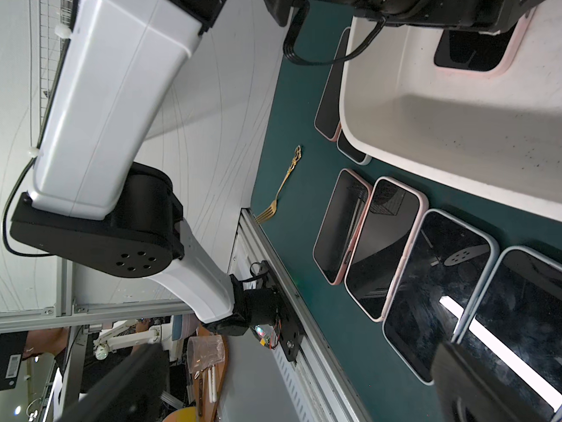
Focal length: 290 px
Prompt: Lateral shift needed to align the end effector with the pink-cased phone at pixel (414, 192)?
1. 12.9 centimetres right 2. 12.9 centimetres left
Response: 1

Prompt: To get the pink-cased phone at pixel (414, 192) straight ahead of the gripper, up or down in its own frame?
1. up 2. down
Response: 2

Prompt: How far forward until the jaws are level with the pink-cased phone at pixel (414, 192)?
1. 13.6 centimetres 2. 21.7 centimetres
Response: 2

